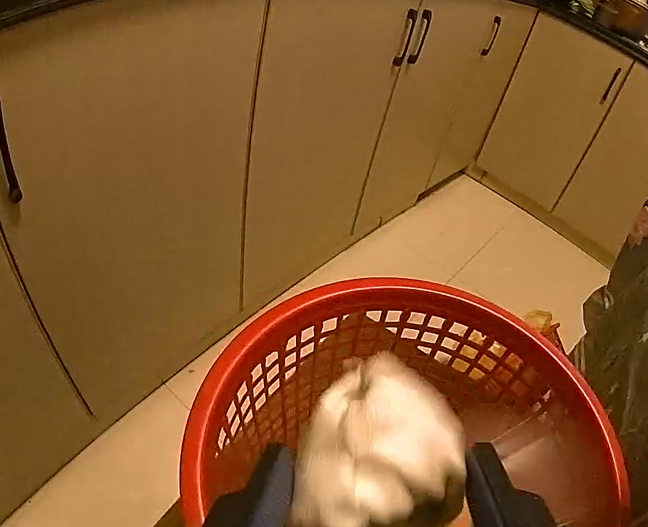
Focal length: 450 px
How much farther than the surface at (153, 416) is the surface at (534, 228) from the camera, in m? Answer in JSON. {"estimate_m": 0.71}
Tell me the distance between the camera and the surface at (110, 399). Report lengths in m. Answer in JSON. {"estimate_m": 0.74}
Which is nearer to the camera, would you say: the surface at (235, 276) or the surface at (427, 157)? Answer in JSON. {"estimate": "surface at (235, 276)"}
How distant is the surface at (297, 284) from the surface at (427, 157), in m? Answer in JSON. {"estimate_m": 0.55}
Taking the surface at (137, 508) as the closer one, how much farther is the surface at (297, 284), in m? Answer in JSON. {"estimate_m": 0.45}
